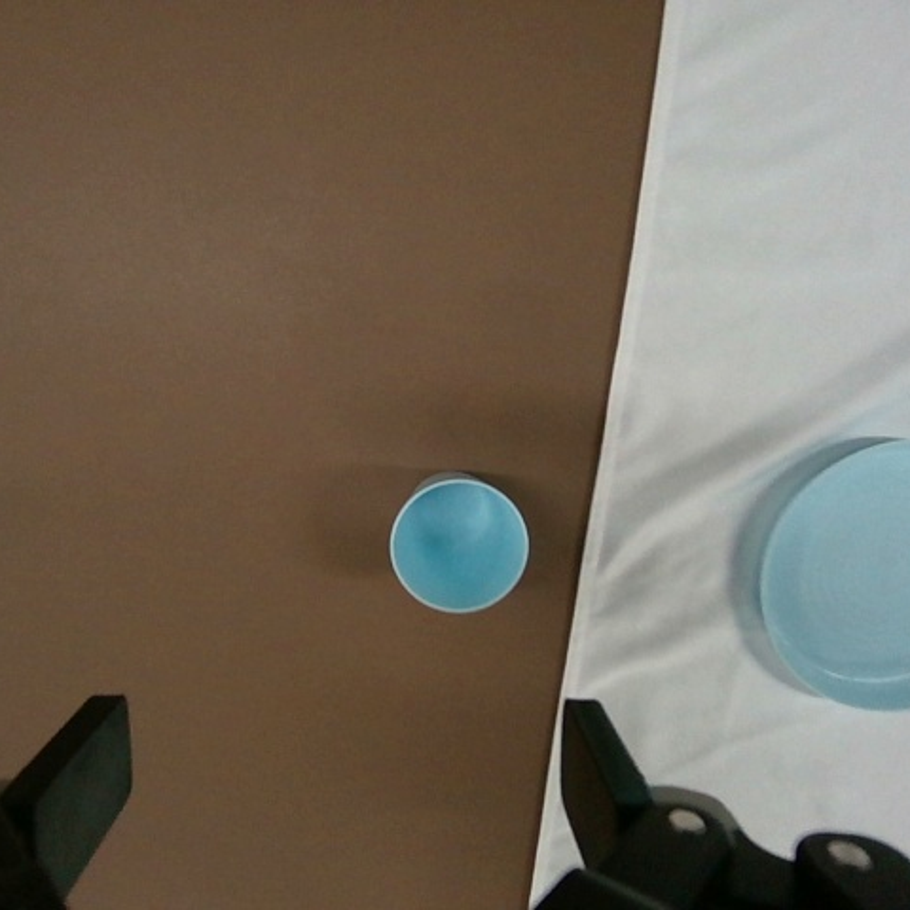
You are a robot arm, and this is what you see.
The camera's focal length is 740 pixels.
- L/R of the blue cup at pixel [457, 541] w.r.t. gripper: Right.
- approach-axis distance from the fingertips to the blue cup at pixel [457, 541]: 12.6 in.
